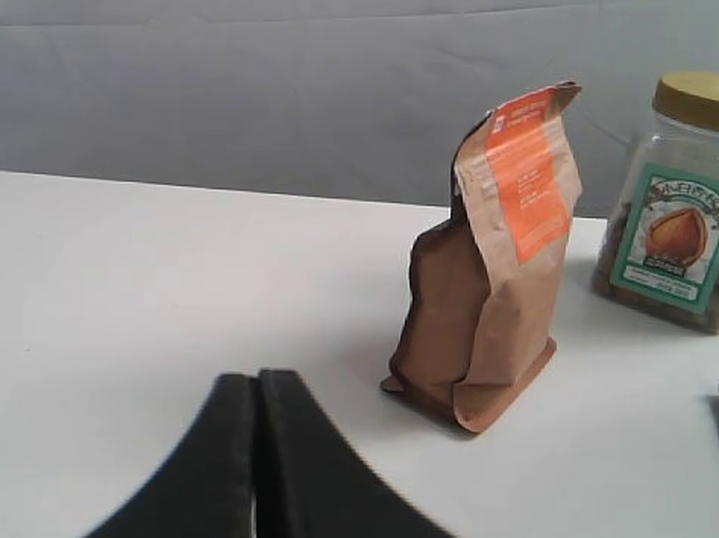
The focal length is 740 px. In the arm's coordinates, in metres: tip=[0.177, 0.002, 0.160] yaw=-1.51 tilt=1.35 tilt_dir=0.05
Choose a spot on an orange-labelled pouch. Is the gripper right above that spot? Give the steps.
Orange-labelled pouch: at (489, 269)
Going straight down, the gripper lands: below the image
Offset right in the image ≈ 0.119 m
Offset up in the image ≈ 0.215 m
Image right, in the arm's axes = (cos(yaw), sin(yaw)) = (cos(-1.51), sin(-1.51)) = (0.061, -0.998)
Image up, in the arm's axes = (-sin(yaw), cos(yaw)) = (0.998, 0.061)
Move = offset right × image right + offset up × image up = 0.119 × (0.061, -0.998) + 0.215 × (0.998, 0.061) = (0.222, -0.106) m
Goal = tip + move = (0.177, 0.002) + (0.222, -0.106) = (0.399, -0.104) m
Distance to move = √(0.222² + (-0.106)²) = 0.246 m
Lined up (within 0.02 m)? 0.246 ≥ 0.02, so no
